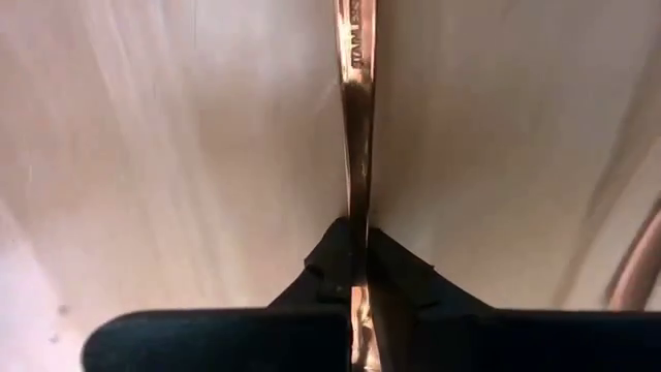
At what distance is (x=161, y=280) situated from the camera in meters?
0.122

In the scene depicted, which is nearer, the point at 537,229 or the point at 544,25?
the point at 544,25

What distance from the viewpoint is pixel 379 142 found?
3.63 inches

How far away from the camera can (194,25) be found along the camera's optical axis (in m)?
0.080

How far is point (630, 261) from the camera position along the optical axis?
0.357 ft

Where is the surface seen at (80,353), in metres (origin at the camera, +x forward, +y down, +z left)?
(0.146, 0.073, 0.112)

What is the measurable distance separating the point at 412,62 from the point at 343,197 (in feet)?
0.139

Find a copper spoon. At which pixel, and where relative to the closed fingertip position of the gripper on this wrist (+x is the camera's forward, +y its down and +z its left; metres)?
[356,124], offset (-0.020, -0.036, 0.004)

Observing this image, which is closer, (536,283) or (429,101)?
(429,101)

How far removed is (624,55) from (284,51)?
81mm

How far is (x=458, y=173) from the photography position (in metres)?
0.096

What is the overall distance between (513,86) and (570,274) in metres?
0.071

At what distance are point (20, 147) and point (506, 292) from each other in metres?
0.163

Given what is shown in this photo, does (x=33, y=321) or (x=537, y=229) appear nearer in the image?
(x=537, y=229)

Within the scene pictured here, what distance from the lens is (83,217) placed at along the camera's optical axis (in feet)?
0.359

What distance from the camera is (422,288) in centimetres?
6.7

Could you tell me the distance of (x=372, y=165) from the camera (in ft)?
0.314

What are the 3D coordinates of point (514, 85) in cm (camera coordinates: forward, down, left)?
(8.3, -2.6, -4.6)
